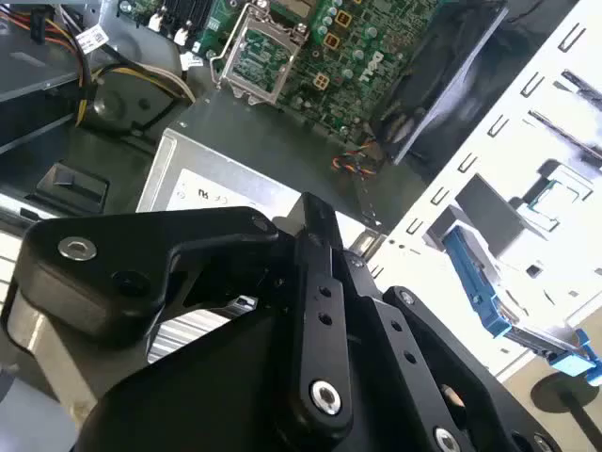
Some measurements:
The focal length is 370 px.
As for pixel (585,293) and pixel (504,438), the farther away is pixel (585,293).
A string stretched from pixel (346,86) to pixel (490,197) would measure fifteen centimetres.
The camera sees pixel (171,214) at a depth of ten centimetres.
The z-distance from the camera to pixel (281,376) is seven centimetres.
From the lens, pixel (89,335) is about seven centimetres away.
The actual distance between pixel (585,293) and pixel (89,335) is close to fifty-six centimetres.
Measured from the camera, pixel (346,86) is thirty-two centimetres away.
